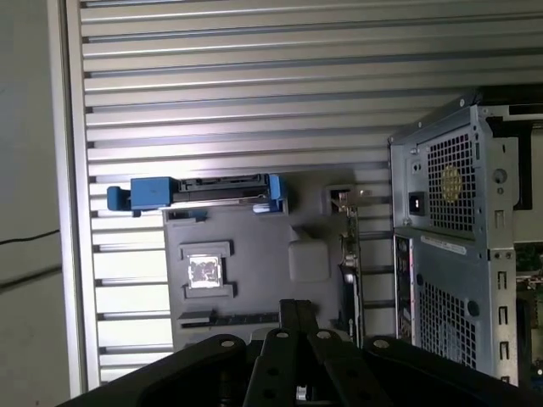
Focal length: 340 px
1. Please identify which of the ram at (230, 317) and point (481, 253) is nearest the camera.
Looking at the ram at (230, 317) and point (481, 253), the camera sits closer to point (481, 253).
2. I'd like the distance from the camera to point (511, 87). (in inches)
Point (511, 87) has a depth from the camera of 8.2 inches.
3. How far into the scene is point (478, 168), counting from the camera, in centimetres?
The range from the camera to point (478, 168) is 21.2 centimetres.
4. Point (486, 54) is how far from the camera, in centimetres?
From where the picture was taken, point (486, 54) is about 36.9 centimetres away.
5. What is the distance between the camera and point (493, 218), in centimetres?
The distance between the lens and point (493, 218) is 20.6 centimetres.
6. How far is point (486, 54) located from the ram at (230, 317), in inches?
The distance separating point (486, 54) and the ram at (230, 317) is roughly 16.1 inches.
